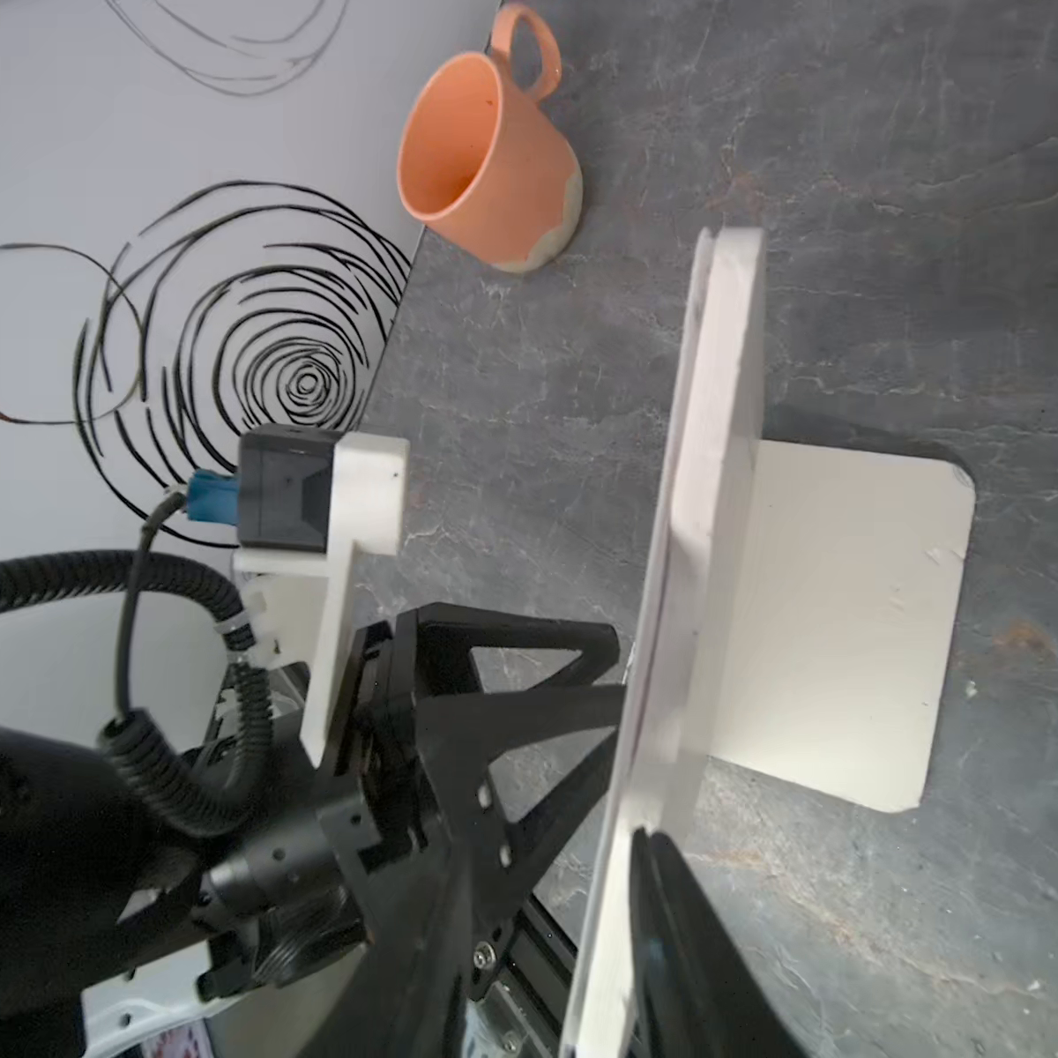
> Is the orange mug more than 200mm in width? True or false?
false
